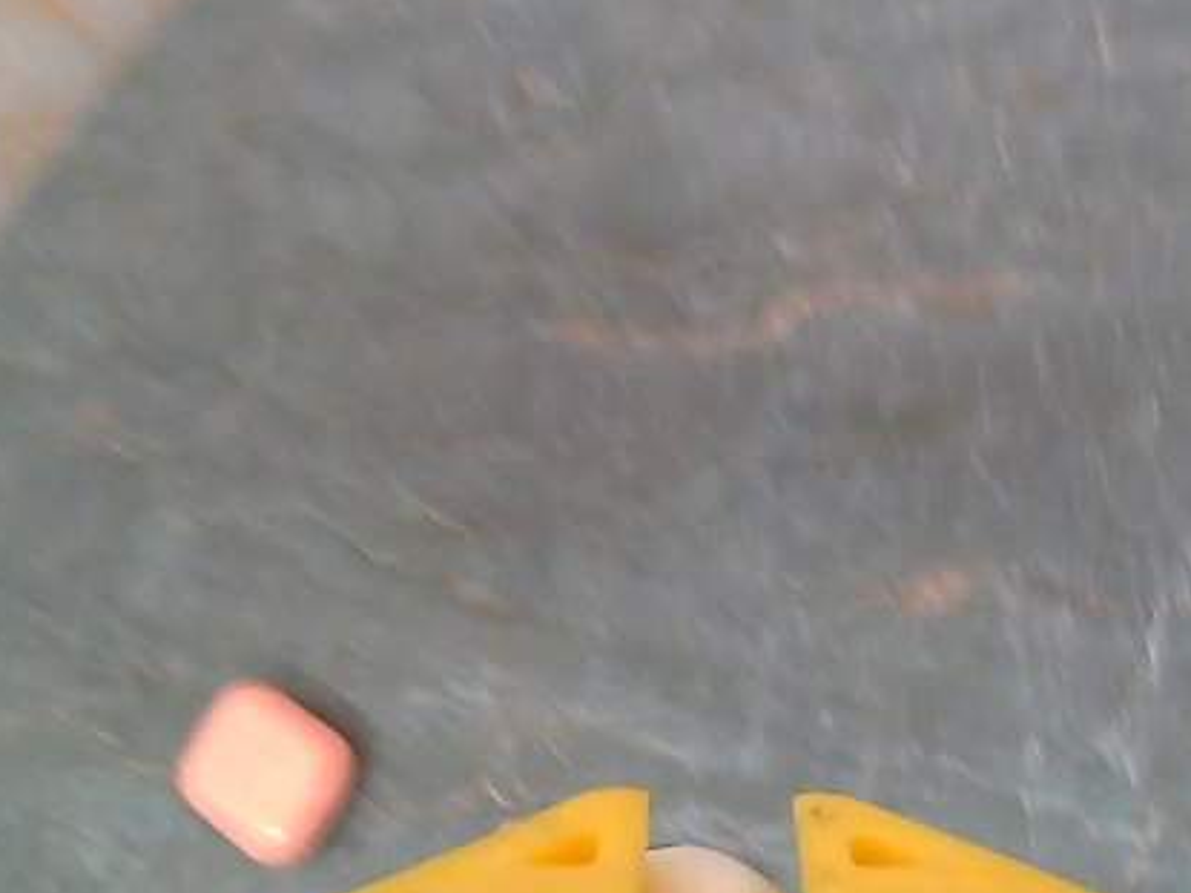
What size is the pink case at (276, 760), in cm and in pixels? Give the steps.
Real size ≈ 4.6 cm
Edges: (221, 833), (311, 714)
Size in pixels = √((311 - 221)² + (833 - 714)²) = 149 px
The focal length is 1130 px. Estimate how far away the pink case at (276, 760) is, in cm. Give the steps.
Distance = focal length · real size / size in pixels = 1130 · 4.6 / 149 = 34.9 cm
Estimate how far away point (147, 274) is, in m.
0.524
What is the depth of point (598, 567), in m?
0.370
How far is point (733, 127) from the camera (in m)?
0.434
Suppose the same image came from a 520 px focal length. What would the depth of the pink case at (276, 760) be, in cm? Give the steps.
Distance = focal length · real size / size in pixels = 520 · 4.6 / 149 = 16.1 cm
